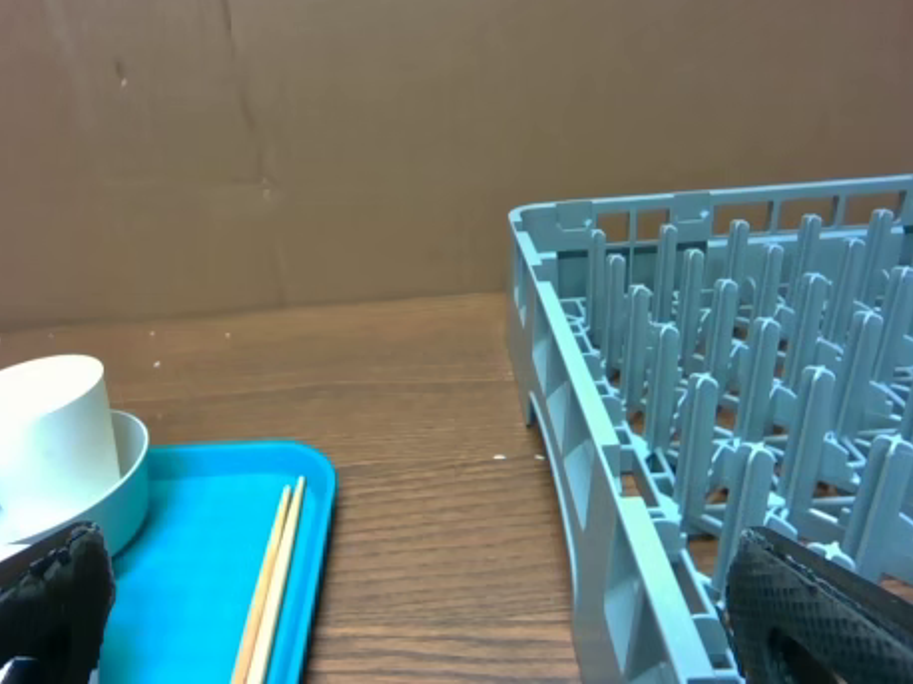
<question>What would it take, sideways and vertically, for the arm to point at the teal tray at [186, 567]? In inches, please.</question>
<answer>left 4.8; down 7.4</answer>
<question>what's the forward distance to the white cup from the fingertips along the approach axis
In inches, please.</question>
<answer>7.6</answer>
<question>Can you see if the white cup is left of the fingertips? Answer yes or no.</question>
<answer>yes</answer>
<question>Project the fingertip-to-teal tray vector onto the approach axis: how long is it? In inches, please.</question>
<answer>7.2</answer>
